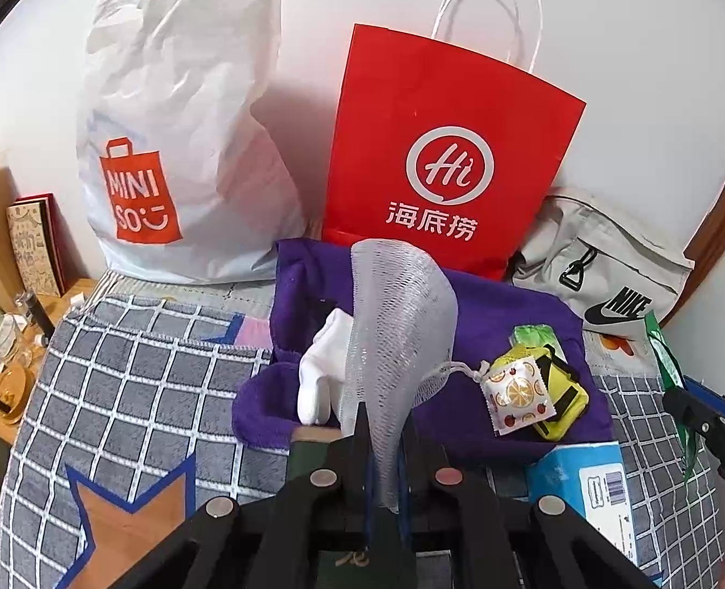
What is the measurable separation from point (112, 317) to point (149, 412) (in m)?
0.122

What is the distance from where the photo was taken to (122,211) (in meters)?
0.240

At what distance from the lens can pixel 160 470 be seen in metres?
0.199

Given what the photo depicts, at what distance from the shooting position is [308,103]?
357 millimetres

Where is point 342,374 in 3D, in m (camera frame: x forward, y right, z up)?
(0.249, -0.016, -0.060)

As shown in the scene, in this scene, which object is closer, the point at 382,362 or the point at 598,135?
the point at 382,362

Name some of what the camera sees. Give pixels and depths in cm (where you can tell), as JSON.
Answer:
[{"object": "white mesh pouch", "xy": [401, 319]}, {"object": "white Miniso plastic bag", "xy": [170, 141], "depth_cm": 19.7}, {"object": "purple cloth", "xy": [496, 308], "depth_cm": 38.1}, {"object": "small orange-print sachet", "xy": [520, 392], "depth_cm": 27.9}, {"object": "white glove", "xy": [322, 372], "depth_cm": 23.1}, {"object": "checked blanket", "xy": [133, 385], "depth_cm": 24.3}]

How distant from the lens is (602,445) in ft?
0.710

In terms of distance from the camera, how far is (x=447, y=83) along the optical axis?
0.241 metres

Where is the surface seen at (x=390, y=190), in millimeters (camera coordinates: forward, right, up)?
(322, 27, 105)

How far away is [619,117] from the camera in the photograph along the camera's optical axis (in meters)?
0.323

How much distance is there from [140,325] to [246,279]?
0.406 feet

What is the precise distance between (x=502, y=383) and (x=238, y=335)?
257 mm

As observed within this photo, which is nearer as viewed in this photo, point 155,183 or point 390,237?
point 155,183

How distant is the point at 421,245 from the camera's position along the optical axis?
36.3cm

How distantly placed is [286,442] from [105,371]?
194mm

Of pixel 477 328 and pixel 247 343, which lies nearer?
pixel 247 343

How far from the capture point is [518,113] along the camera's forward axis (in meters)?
0.250
